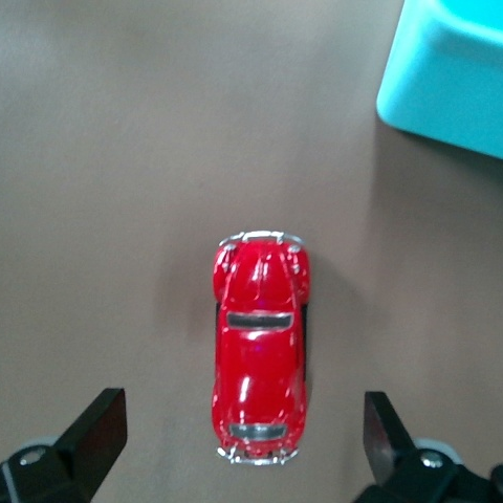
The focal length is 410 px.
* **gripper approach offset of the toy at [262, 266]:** 3 centimeters
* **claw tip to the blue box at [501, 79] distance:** 15 centimeters
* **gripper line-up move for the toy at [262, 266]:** 1 centimeter right; 5 centimeters up
